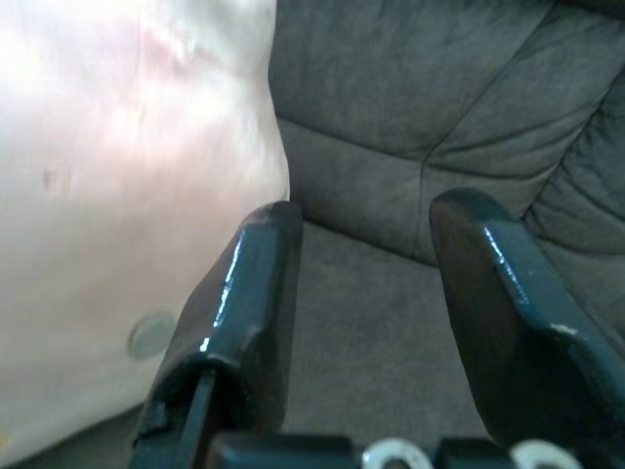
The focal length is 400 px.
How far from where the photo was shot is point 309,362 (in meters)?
0.38

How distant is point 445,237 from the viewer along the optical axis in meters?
0.09

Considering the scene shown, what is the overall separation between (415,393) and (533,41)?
14.78 inches

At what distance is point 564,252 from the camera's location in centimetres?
47.1

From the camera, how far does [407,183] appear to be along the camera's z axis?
0.48 m

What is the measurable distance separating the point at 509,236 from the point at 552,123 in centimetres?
44.0

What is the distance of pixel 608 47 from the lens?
0.40 meters

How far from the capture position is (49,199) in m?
0.13

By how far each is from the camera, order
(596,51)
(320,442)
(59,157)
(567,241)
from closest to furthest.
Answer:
1. (320,442)
2. (59,157)
3. (596,51)
4. (567,241)

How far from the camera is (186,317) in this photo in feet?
0.21

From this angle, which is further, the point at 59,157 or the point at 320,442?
the point at 59,157

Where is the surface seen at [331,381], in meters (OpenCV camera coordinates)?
(0.018, 0.146, 0.368)

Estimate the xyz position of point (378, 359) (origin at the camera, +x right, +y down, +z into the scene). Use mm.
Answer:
(66, 134, 394)

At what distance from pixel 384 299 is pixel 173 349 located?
410mm

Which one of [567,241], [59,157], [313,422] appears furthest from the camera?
[567,241]

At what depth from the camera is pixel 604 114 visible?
0.42 m

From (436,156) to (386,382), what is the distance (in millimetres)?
258

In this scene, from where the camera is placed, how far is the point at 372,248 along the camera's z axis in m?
0.52

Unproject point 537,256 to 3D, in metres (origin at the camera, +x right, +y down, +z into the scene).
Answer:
(0.037, 0.005, 0.065)

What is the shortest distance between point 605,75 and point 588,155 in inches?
3.24

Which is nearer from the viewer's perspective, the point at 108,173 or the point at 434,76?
the point at 108,173

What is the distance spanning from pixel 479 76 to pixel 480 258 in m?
0.42

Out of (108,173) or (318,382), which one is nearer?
(108,173)
